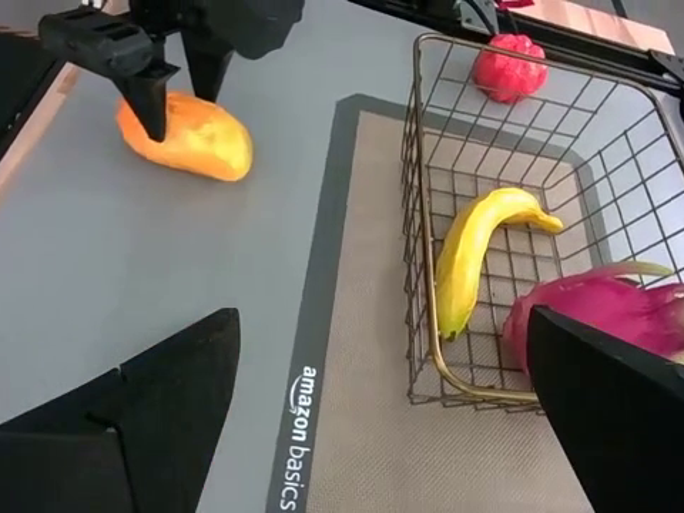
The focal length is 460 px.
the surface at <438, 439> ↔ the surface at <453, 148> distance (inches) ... 11.6
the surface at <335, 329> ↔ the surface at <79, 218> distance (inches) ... 8.4
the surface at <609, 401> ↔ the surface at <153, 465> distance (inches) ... 2.9
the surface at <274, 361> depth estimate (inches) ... 13.1
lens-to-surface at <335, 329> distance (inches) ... 14.0
